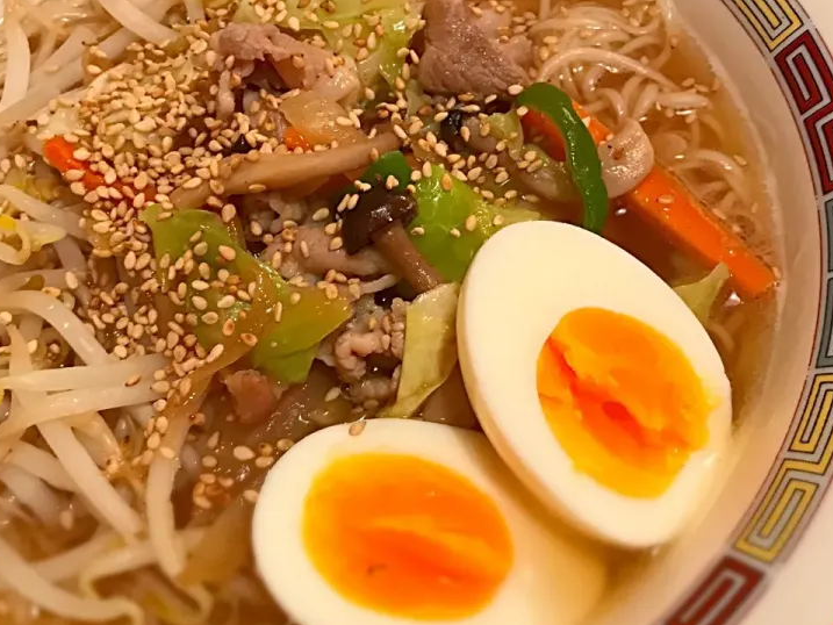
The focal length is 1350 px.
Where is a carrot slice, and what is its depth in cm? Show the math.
Pixel: (670, 212)
Edge pixels: (529, 112), (773, 284)
Apparent size = sqrt((773 - 529)^2 + (284 - 112)^2) = 299 px
Real size ≈ 5.2 cm
Depth = focal length * real size / apparent size = 1350 * 5.2 / 299 = 23.5 cm
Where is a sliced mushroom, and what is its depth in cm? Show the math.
Pixel: (284, 169)
Edge pixels: (170, 199), (397, 143)
Apparent size = sqrt((397 - 170)^2 + (199 - 143)^2) = 234 px
Real size ≈ 3.9 cm
Depth = focal length * real size / apparent size = 1350 * 3.9 / 234 = 22.5 cm
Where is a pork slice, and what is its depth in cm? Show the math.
Pixel: (275, 51)
Edge pixels: (213, 34), (332, 72)
Apparent size = sqrt((332 - 213)^2 + (72 - 34)^2) = 125 px
Real size ≈ 2.2 cm
Depth = focal length * real size / apparent size = 1350 * 2.2 / 125 = 23.8 cm
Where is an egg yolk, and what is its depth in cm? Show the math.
Pixel: (406, 537)
Edge pixels: (306, 500), (508, 572)
Apparent size = sqrt((508 - 306)^2 + (572 - 500)^2) = 214 px
Real size ≈ 3.1 cm
Depth = focal length * real size / apparent size = 1350 * 3.1 / 214 = 19.6 cm
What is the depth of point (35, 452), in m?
0.22
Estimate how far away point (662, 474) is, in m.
0.20
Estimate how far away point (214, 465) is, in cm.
21.9
